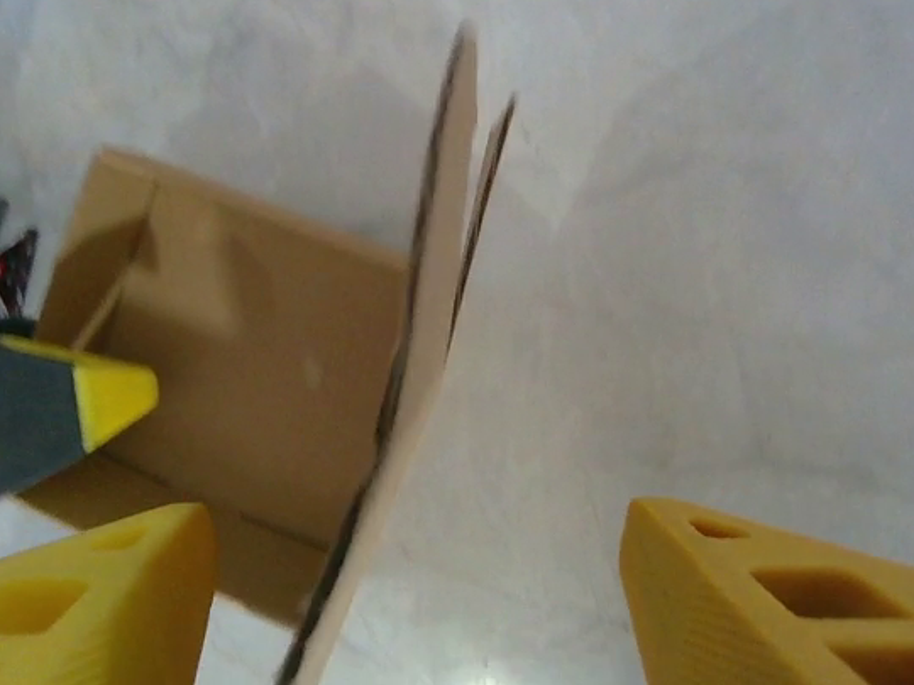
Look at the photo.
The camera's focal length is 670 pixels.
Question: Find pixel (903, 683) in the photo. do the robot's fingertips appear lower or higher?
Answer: higher

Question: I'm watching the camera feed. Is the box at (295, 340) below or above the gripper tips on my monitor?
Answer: above

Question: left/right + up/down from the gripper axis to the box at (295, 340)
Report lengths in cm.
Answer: left 5.3 centimetres; down 8.6 centimetres

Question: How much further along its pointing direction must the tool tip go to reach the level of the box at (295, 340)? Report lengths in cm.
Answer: 19.8 centimetres

